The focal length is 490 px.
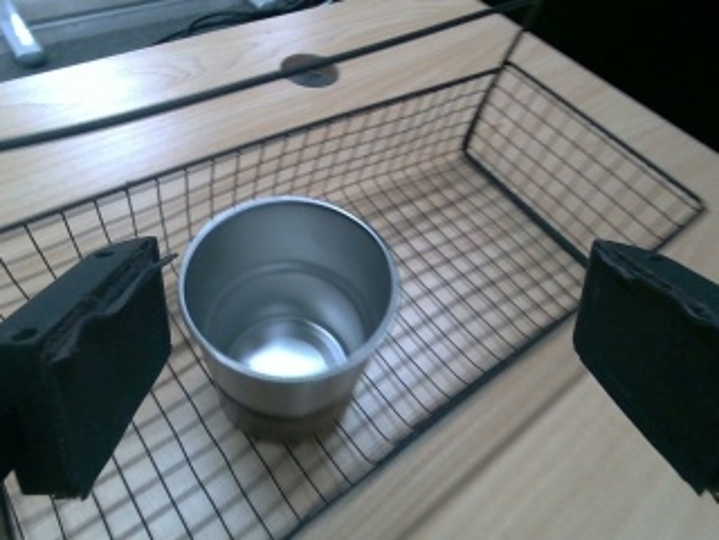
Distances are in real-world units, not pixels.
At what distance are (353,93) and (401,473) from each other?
294 mm

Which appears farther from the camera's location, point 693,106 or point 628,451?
point 693,106

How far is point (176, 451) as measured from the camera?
0.212m

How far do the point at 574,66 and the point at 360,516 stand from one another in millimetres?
461

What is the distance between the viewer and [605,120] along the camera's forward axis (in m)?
0.434

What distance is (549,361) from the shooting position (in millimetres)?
276

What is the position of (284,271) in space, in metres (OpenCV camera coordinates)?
(-0.035, 0.001, 0.225)

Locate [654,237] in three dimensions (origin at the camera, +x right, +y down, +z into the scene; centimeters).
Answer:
(21.0, -2.3, 35.3)

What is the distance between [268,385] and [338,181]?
0.626 feet

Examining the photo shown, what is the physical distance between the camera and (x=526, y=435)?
247mm

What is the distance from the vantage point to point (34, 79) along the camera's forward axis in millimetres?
345

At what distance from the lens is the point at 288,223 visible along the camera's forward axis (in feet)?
0.688

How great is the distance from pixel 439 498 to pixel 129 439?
0.462 feet

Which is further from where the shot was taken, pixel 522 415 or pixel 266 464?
pixel 522 415

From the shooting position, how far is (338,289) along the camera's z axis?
0.224 metres

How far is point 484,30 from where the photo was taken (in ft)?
1.635

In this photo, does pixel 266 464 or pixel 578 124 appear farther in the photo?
pixel 578 124

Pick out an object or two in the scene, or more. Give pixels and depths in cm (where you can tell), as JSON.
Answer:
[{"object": "shiny steel cup", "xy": [286, 304], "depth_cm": 23.6}, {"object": "black wire basket", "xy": [585, 158]}]
